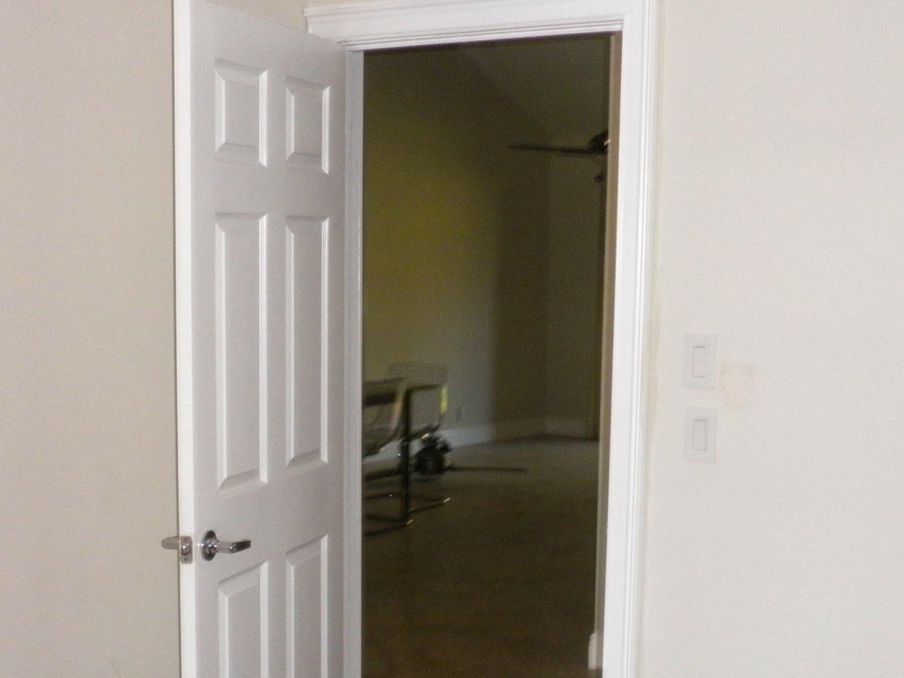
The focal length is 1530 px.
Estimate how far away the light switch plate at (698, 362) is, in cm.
336.6
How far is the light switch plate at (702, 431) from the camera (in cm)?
338.7
